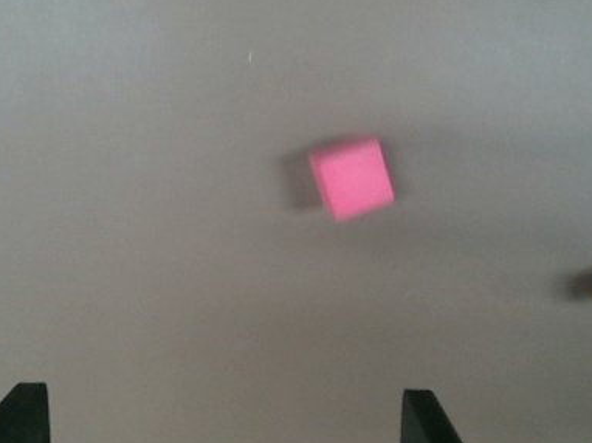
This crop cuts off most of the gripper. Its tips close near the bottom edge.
Would the hand remain short of the pink cube at [349, 169] following a 80 centimetres forward move along its axis? Yes or no?
Answer:
no
Tell me whether the hand should shift up or down, as the wrist camera sees it, to point at the pink cube at [349, 169].
Answer:
up
Do I correct left or right to get aligned with the pink cube at [349, 169]?
Answer:
right
